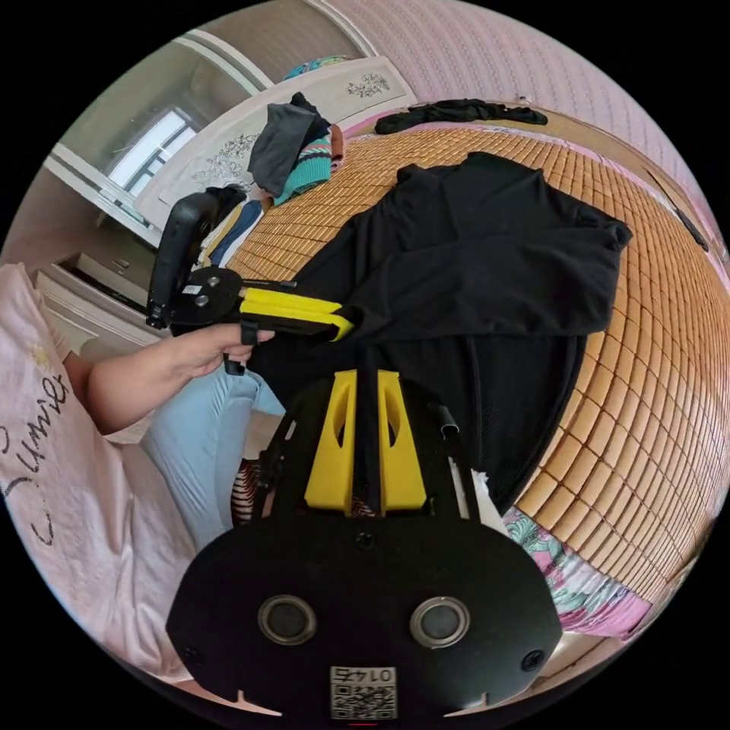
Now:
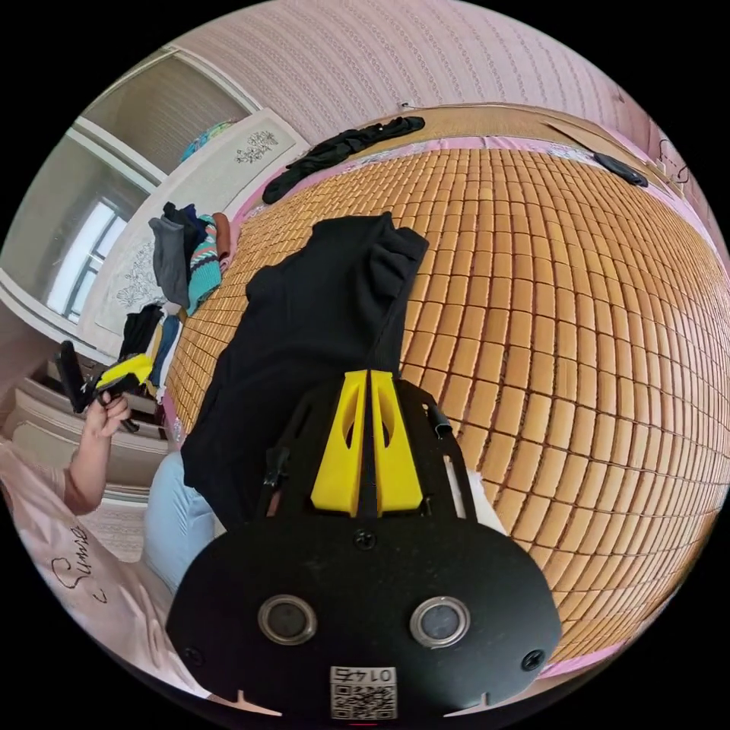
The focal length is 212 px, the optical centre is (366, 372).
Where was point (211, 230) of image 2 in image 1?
[329, 132]
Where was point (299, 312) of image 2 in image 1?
[464, 204]
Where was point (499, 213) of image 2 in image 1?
[618, 211]
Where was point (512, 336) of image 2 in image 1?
[630, 278]
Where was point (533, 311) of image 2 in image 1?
[640, 272]
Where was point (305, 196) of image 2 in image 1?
[437, 134]
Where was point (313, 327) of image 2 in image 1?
[483, 217]
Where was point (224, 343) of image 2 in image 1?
[347, 216]
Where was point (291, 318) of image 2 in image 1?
[455, 206]
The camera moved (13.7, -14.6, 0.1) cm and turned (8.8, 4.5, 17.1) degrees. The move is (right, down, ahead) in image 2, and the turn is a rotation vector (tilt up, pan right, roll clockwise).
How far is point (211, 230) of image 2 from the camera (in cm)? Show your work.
Match in image 1: (329, 132)
Lens distortion: too large to triangulate
Depth ≈ 46.8 cm
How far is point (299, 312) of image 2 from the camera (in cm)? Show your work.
Match in image 1: (464, 204)
Lens distortion: too large to triangulate
Depth ≈ 26.8 cm
